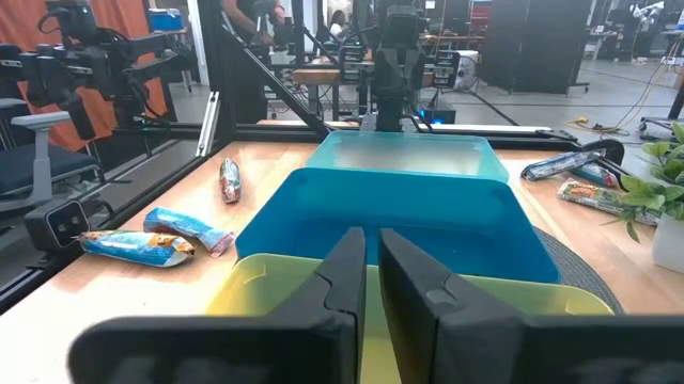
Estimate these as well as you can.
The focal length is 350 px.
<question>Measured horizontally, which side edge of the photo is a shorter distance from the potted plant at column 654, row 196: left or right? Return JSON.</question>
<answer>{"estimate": "right"}</answer>
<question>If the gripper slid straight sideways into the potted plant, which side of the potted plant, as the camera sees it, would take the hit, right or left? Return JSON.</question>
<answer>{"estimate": "left"}</answer>
